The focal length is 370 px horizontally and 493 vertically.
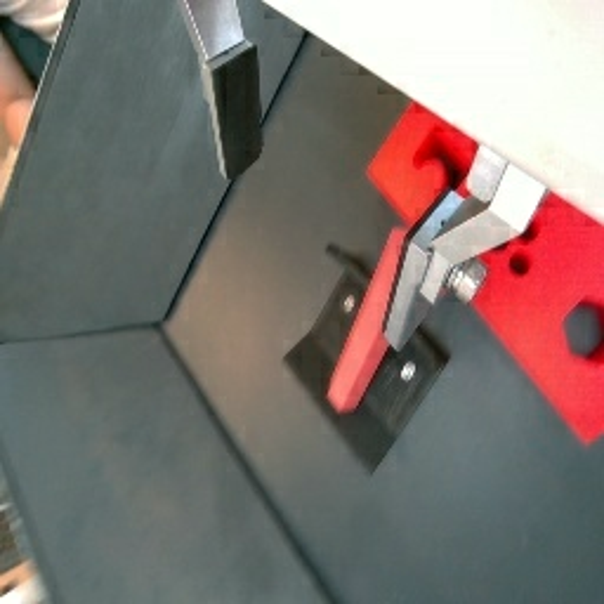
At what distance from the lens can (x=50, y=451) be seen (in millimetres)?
418

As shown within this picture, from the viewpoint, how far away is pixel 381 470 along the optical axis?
0.365m

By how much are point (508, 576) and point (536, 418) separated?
0.347ft

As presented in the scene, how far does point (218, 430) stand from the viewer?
44.8 cm

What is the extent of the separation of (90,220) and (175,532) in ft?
0.949

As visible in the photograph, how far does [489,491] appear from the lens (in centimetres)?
32.2

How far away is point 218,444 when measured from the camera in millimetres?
440

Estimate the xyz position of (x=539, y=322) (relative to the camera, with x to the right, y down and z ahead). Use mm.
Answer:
(179, 11, 267)

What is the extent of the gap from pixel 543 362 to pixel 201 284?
37.0 centimetres

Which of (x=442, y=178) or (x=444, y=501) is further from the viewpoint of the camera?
(x=444, y=501)

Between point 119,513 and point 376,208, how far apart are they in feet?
1.204

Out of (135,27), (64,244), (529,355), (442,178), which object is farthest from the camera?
(64,244)

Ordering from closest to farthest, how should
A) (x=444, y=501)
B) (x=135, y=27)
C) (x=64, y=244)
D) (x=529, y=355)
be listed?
(x=529, y=355) < (x=444, y=501) < (x=135, y=27) < (x=64, y=244)

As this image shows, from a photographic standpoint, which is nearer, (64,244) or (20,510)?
(20,510)

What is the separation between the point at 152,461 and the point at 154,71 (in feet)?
1.079

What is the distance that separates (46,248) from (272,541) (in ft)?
1.225

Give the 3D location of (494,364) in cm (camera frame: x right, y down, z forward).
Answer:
(17.6, 4.1, 32.3)

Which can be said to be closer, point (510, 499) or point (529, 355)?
point (529, 355)

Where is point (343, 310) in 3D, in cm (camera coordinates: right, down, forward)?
(5.0, 0.6, 38.0)

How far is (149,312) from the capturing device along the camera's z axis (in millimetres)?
488

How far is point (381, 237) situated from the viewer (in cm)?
37.1

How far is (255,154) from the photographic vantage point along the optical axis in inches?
6.55

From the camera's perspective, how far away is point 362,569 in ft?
1.218
